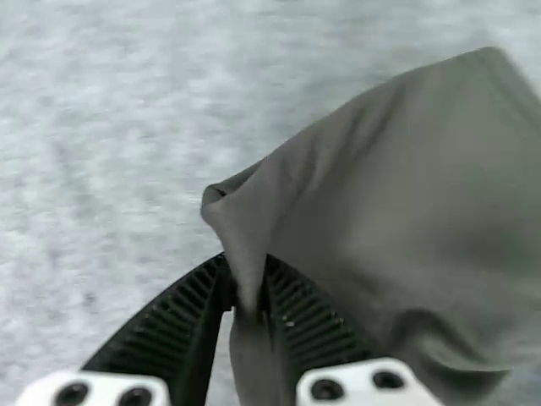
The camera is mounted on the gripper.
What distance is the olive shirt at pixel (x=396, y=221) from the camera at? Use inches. 6.3 inches.
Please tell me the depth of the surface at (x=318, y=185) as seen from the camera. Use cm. 16.3 centimetres.
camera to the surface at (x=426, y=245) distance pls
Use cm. 16.0 centimetres.
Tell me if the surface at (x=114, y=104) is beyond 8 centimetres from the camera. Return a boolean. True
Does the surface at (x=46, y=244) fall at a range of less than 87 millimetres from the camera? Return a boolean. False
